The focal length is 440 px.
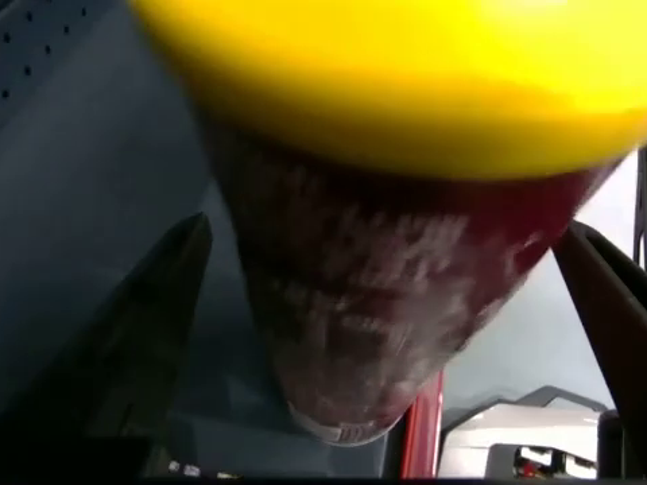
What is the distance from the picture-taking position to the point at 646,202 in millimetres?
428

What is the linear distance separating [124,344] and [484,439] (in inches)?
37.20

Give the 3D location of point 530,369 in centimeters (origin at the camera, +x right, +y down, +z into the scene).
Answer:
(53.7, 33.1, 111.7)

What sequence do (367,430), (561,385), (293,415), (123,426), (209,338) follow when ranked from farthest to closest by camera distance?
1. (561,385)
2. (209,338)
3. (293,415)
4. (367,430)
5. (123,426)

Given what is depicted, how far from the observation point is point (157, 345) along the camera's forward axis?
95mm

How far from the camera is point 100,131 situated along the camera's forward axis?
31.4 cm

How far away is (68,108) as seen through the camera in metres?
0.33

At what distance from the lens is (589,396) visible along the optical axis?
3.394 ft

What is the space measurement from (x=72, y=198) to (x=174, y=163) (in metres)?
0.06

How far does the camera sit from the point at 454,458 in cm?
84.9

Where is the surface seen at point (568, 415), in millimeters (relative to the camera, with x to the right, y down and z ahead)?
(517, 367, 903)

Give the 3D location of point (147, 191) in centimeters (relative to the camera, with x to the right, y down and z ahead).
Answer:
(-11.0, -3.1, 28.6)

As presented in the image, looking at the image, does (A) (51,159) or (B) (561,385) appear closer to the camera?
(A) (51,159)

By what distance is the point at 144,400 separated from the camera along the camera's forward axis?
0.291ft

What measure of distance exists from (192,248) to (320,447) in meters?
0.14

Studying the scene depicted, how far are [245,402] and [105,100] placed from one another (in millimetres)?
243

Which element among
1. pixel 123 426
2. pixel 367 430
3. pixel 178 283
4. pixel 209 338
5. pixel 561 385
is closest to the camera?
pixel 123 426

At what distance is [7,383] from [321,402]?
17.4 cm

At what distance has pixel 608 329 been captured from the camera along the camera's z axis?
0.10 metres

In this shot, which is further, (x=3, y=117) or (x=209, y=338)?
(x=3, y=117)

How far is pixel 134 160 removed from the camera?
30.0cm

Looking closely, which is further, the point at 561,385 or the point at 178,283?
the point at 561,385

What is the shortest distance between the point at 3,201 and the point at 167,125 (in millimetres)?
108
